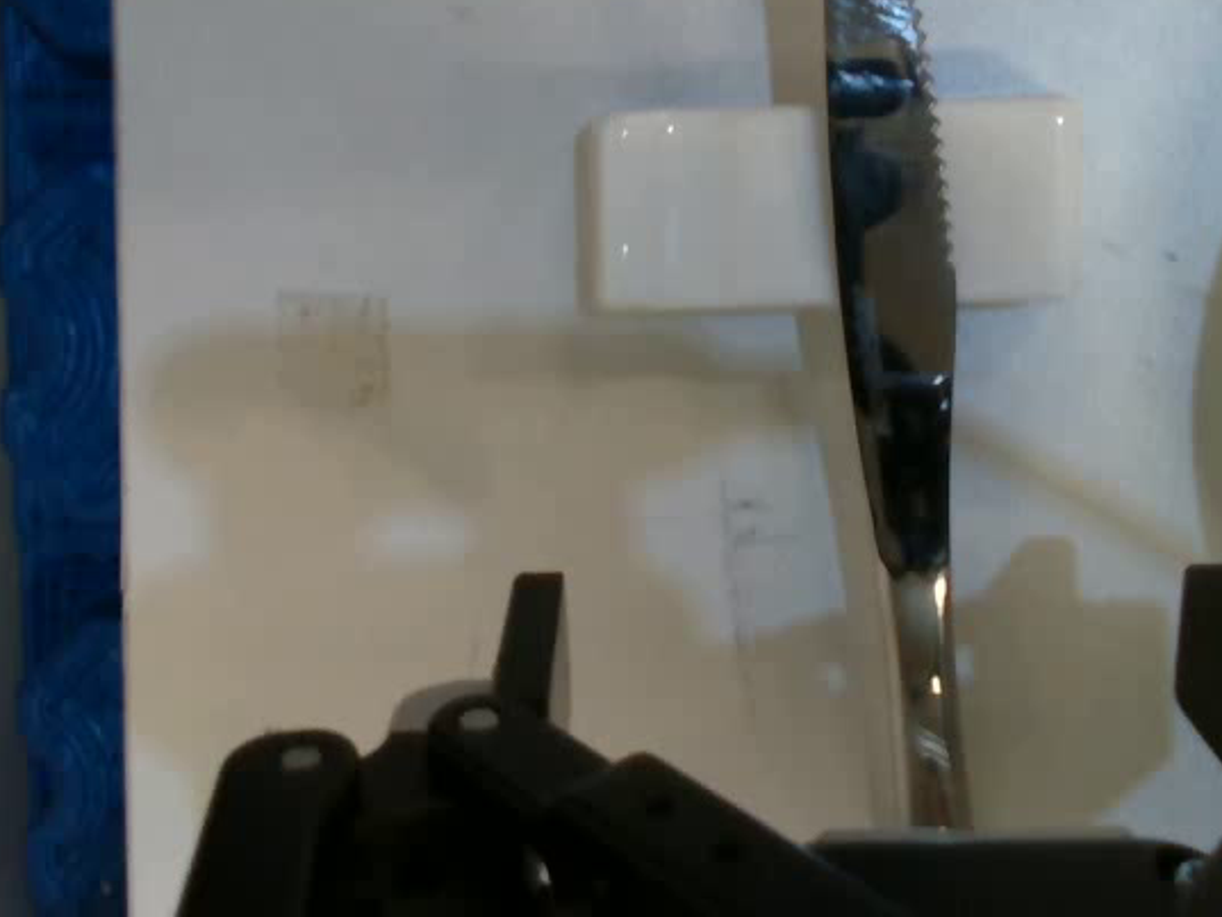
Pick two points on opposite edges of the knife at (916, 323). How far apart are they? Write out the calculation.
True size ~ 1.6 cm
Edge pixels: (846, 329), (955, 321)
Apparent size = sqrt((955 - 846)**2 + (329 - 321)**2) = 109 px
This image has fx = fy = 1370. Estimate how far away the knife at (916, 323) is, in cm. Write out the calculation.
Distance from the camera = focal length * true size / apparent size = 1370 * 1.6 / 109 = 20.1 cm
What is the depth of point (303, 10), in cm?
23.2
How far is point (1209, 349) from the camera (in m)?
0.226
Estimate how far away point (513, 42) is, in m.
0.230
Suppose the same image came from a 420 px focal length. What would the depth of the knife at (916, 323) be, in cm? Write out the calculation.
Distance from the camera = focal length * true size / apparent size = 420 * 1.6 / 109 = 6.2 cm
